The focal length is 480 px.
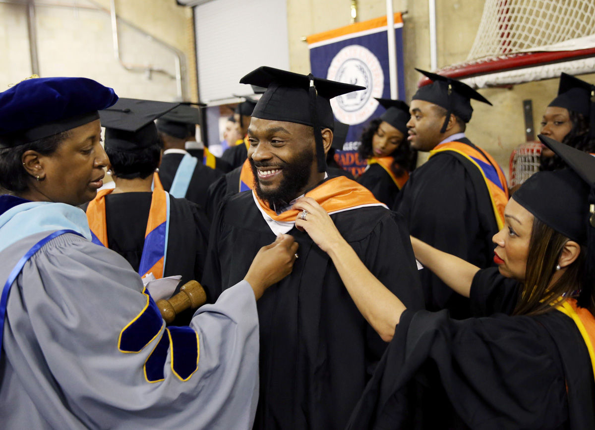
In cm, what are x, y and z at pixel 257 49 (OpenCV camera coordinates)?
(-69, -288, 823)

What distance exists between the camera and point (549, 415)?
3.98 ft

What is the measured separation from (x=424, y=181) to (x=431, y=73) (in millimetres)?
833

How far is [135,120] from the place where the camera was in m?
2.33

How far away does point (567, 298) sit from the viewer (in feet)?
4.51

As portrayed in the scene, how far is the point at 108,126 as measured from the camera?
2.30 m

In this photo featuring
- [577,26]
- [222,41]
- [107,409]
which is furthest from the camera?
[222,41]

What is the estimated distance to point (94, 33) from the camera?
29.6 ft

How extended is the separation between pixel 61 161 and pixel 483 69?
339cm

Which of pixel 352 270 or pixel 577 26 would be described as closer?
pixel 352 270

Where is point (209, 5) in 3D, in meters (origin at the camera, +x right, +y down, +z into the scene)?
(-1.66, -3.98, 9.00)

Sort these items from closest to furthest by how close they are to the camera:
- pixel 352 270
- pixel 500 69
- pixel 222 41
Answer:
pixel 352 270
pixel 500 69
pixel 222 41

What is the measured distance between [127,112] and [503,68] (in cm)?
280

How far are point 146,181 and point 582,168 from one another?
1909mm

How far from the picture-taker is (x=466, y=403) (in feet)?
4.05

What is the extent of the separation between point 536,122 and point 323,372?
13.9 feet

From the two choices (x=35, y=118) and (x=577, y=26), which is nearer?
(x=35, y=118)

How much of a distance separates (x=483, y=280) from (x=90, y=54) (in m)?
9.13

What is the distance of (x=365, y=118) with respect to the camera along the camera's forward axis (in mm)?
5957

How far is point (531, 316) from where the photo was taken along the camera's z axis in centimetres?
134

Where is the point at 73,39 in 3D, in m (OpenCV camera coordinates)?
(-4.18, -3.26, 8.84)

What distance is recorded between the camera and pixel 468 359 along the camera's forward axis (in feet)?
4.05

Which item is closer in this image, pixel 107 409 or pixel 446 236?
pixel 107 409
